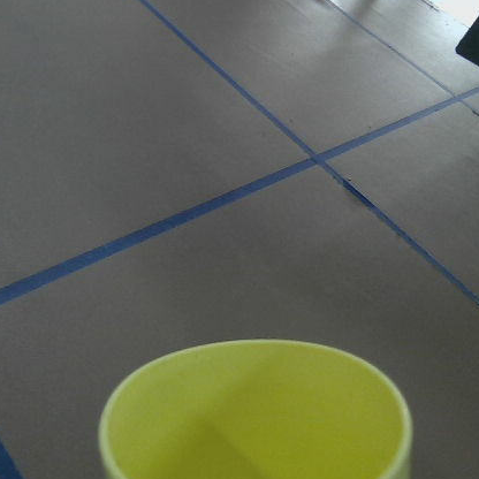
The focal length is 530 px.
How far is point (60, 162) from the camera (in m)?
0.418
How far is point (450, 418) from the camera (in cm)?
38.0
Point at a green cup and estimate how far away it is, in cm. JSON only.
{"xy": [241, 411], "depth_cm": 16.5}
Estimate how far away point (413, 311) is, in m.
0.447
